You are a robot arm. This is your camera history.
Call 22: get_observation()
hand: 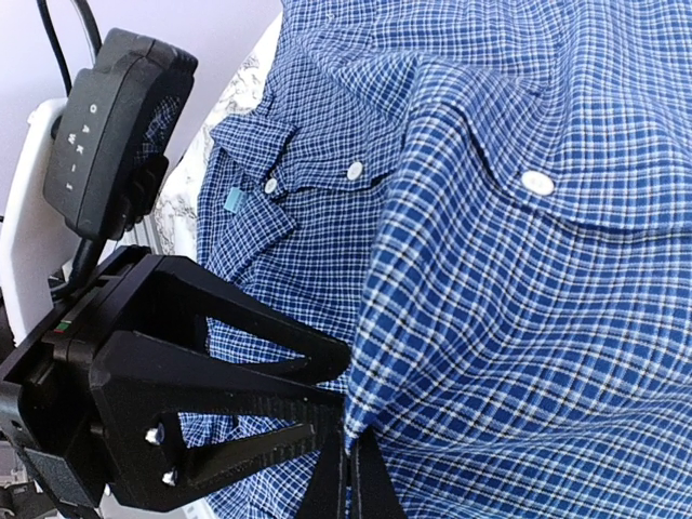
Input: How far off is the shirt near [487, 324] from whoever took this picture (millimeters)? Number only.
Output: 130
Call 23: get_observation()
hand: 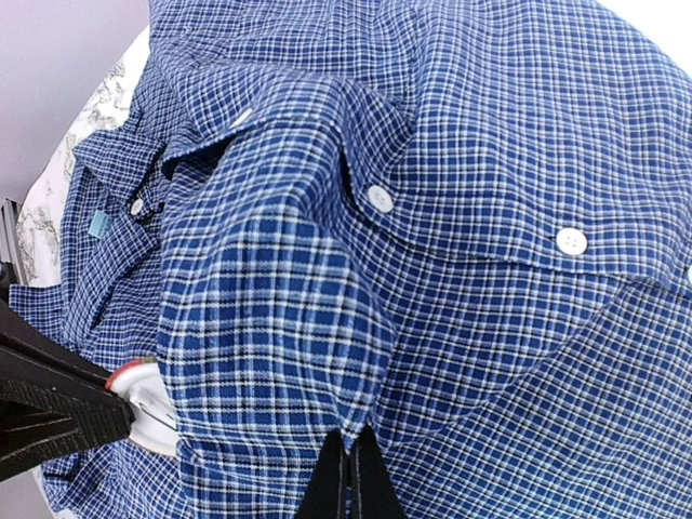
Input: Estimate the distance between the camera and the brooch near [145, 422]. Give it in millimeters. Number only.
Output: 97
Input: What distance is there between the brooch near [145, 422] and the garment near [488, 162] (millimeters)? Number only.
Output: 161
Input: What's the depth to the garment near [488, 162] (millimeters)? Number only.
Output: 147
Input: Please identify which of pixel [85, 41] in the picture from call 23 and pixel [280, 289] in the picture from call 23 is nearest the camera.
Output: pixel [280, 289] in the picture from call 23
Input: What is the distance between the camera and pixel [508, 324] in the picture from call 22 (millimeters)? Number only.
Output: 133
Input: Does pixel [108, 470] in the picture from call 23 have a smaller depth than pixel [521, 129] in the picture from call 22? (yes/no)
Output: no
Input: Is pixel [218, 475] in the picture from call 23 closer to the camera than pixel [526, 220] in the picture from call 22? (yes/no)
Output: yes
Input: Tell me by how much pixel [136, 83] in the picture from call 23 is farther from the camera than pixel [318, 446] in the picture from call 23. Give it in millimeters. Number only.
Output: 200
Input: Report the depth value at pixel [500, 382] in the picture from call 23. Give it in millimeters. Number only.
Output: 134
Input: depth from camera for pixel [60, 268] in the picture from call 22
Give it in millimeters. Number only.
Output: 97
